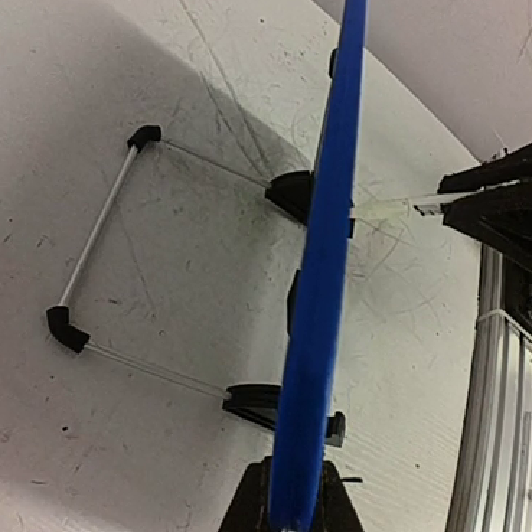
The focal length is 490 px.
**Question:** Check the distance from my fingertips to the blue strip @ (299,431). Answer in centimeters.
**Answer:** About 4.4 cm.

